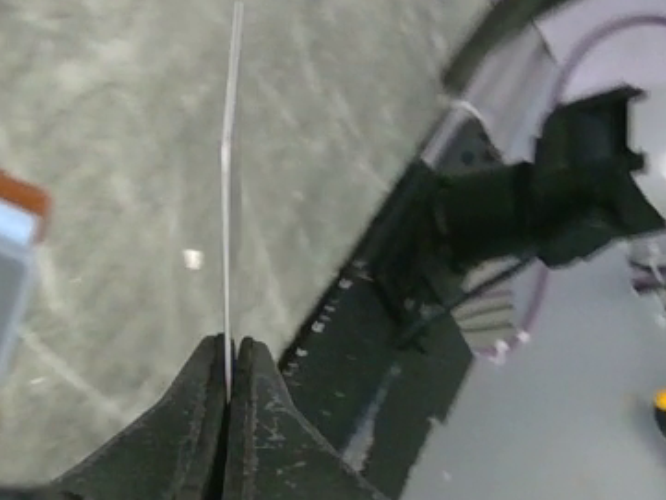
camera-to-spot at pixel (x=255, y=410) distance: 10.3 cm
which farther the spot at pixel (x=476, y=486) vs the spot at pixel (x=13, y=146): the spot at pixel (x=476, y=486)
distance camera to the spot at pixel (x=380, y=122): 53.4 cm
distance from camera to the spot at pixel (x=305, y=74): 48.2 cm
proximity winner the spot at pixel (x=513, y=122) vs the spot at pixel (x=178, y=131): the spot at pixel (x=178, y=131)
3D distance between the spot at pixel (x=513, y=122) and the spot at pixel (x=305, y=74): 26.3 cm
